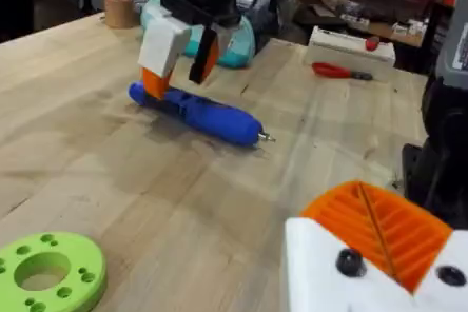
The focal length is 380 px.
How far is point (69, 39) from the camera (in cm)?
72.9
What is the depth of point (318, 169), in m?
0.503
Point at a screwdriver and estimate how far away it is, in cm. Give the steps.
Location: (219, 120)
Endpoints: (128, 90), (274, 139)
Span in the image = sqrt((274 - 128)^2 + (139 - 90)^2) = 154 px
True span ≈ 22.2 cm
Depth = focal length * true span / span in the image = 380 * 22.2 / 154 = 54.8 cm
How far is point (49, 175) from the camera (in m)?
0.410
